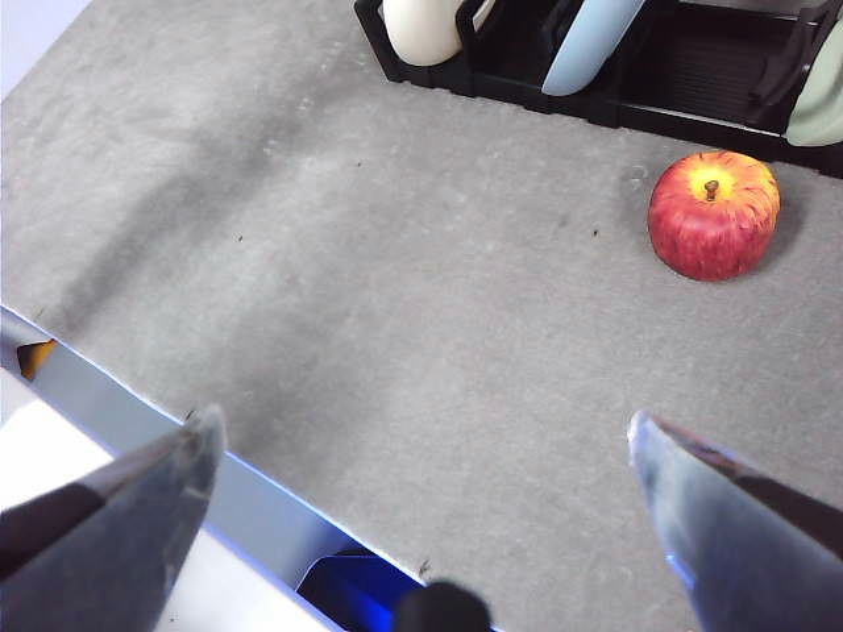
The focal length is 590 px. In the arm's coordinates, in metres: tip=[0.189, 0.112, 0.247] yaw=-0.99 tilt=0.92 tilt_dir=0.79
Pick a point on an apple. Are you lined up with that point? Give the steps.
Apple: at (715, 203)
Where the gripper would land, going straight down: (541, 567)
Error right in the image: about 0.119 m
Error up in the image: about 0.176 m
Image right, in the arm's axes = (cos(yaw), sin(yaw)) = (cos(-0.99), sin(-0.99)) = (0.549, -0.836)
Image up, in the arm's axes = (-sin(yaw), cos(yaw)) = (0.836, 0.549)
Move = error right * image right + error up * image up = 0.119 * (0.549, -0.836) + 0.176 * (0.836, 0.549) = (0.212, -0.003) m
Target = tip + move = (0.189, 0.112) + (0.212, -0.003) = (0.401, 0.109) m
Length of the move = sqrt(0.212^2 + (-0.003)^2) = 0.212 m
Lined up (within 0.02 m)? 0.212 >= 0.02, so no
